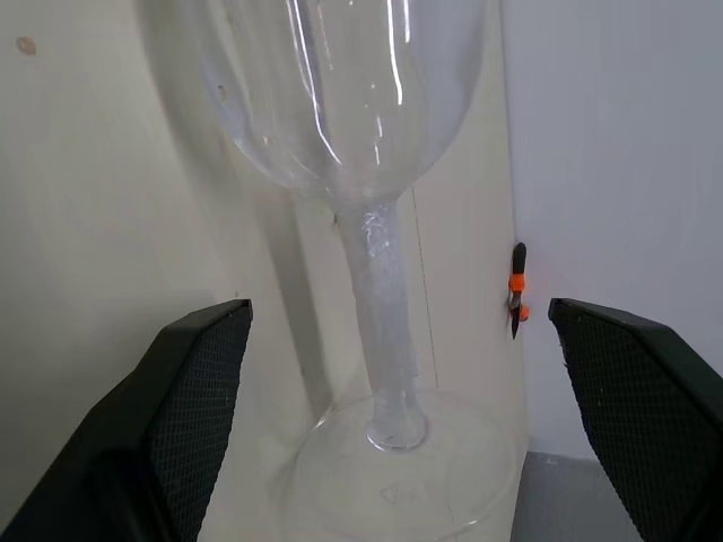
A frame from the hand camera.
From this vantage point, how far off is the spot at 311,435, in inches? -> 6.3 inches
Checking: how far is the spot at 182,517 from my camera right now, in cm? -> 6.4 centimetres
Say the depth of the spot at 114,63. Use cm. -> 9.2 centimetres
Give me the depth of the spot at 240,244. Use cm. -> 12.6 centimetres
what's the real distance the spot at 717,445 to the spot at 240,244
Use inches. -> 4.3 inches
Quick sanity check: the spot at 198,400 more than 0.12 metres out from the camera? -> no
